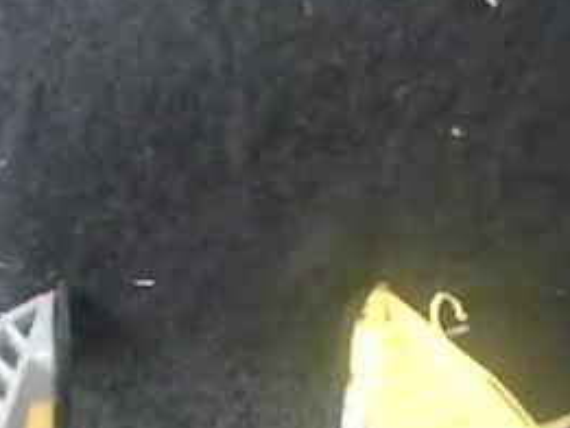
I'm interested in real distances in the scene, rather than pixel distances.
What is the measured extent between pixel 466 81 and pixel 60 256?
0.174 ft

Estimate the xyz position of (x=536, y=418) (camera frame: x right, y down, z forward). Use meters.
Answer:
(0.031, 0.026, 0.131)

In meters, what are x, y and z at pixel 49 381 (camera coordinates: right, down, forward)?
(-0.026, 0.019, 0.108)

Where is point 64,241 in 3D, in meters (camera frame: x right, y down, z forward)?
(-0.027, 0.003, 0.120)

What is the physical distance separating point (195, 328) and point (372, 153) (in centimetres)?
3.1

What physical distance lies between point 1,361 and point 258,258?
1.35 inches

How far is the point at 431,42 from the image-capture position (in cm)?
11.7

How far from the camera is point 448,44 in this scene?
0.386 ft

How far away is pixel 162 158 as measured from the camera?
11.8cm

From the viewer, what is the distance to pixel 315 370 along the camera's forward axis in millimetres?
128

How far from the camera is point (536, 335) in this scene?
0.129 metres

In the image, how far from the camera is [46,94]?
0.377 ft

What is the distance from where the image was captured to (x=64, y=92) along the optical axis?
0.115 metres

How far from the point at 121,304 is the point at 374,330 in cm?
3.2

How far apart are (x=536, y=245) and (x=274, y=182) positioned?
3.3cm

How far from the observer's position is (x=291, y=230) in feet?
0.402

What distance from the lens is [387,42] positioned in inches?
4.60

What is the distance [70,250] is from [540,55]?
60mm
